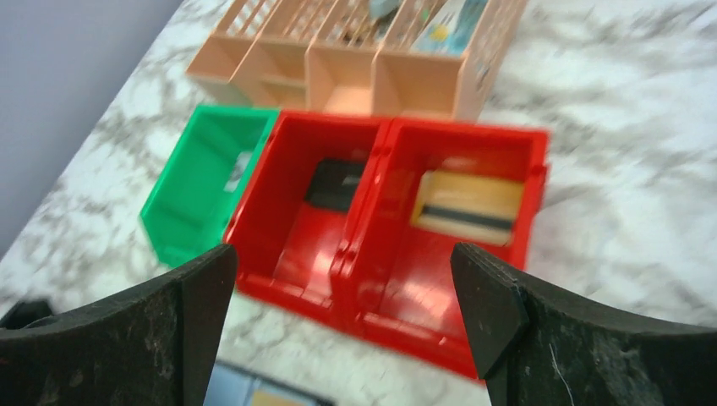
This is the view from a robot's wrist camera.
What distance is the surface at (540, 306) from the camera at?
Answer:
The depth is 0.083 metres.
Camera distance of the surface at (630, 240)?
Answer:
0.281 metres or so.
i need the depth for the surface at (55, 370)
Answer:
That's 0.060 metres.
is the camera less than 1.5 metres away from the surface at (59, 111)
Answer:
yes
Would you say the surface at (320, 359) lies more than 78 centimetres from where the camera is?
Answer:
no
